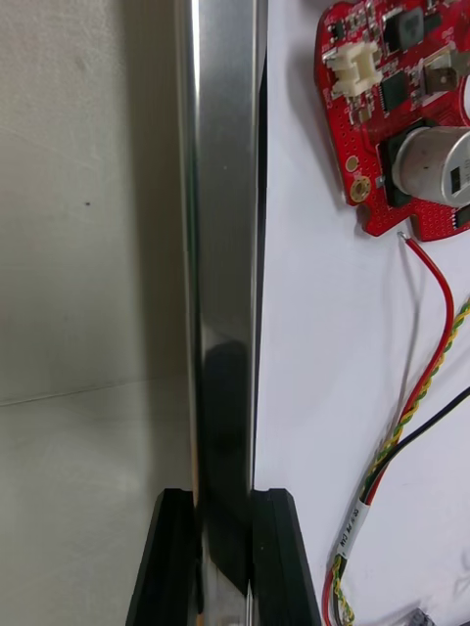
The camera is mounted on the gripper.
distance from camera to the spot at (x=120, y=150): 81 mm
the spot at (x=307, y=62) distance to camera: 89 mm
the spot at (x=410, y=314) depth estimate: 126 mm
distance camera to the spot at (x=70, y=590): 113 mm
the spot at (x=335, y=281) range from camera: 112 mm
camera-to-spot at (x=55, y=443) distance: 98 mm
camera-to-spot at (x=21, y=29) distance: 67 mm
